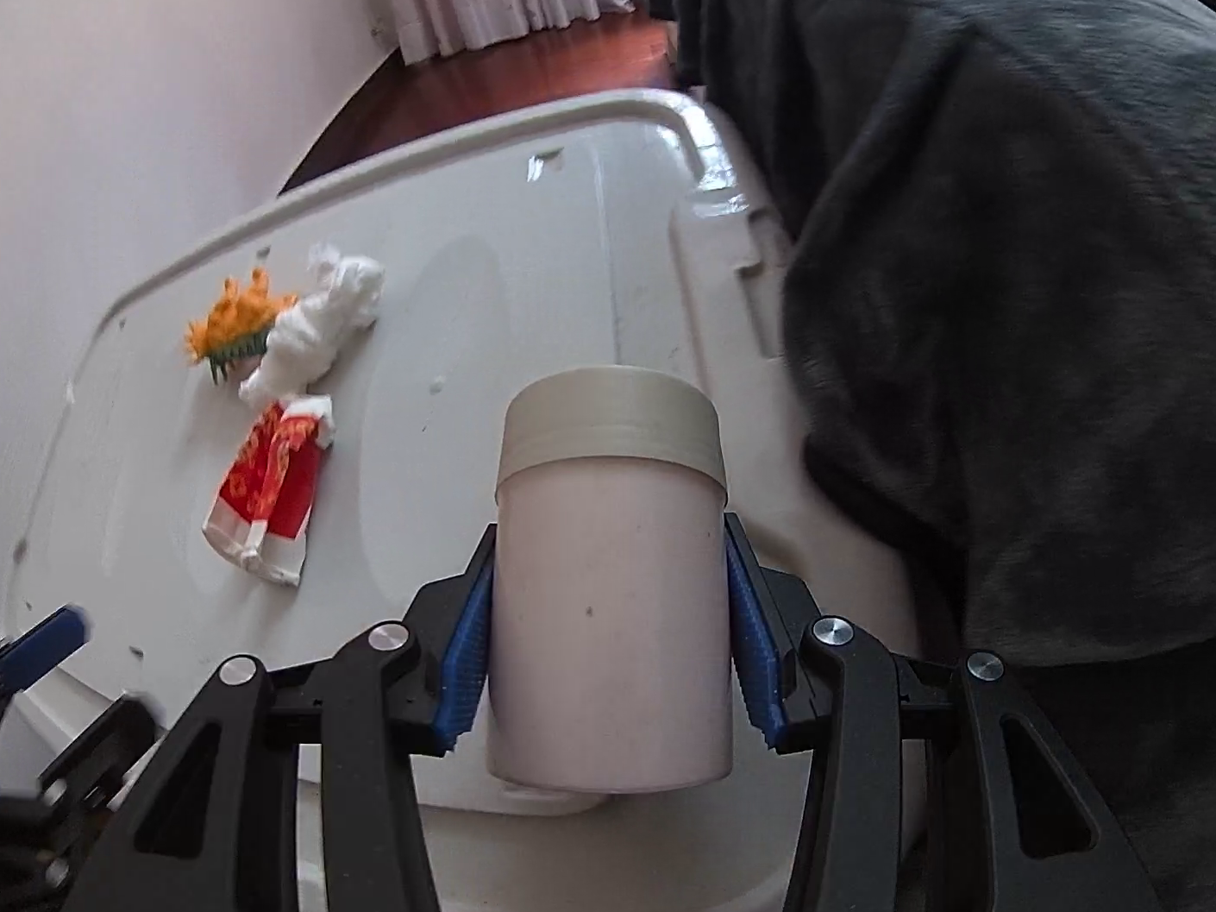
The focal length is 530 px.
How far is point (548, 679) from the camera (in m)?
0.074
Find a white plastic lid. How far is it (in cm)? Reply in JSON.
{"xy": [479, 291], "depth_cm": 24.5}
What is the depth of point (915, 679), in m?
0.067
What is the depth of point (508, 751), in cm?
7.3
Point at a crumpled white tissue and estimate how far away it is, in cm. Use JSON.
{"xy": [316, 334], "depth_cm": 22.1}
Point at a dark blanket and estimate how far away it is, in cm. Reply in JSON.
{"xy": [997, 196], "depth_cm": 8.5}
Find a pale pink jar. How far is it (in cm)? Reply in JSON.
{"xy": [609, 610], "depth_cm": 7.8}
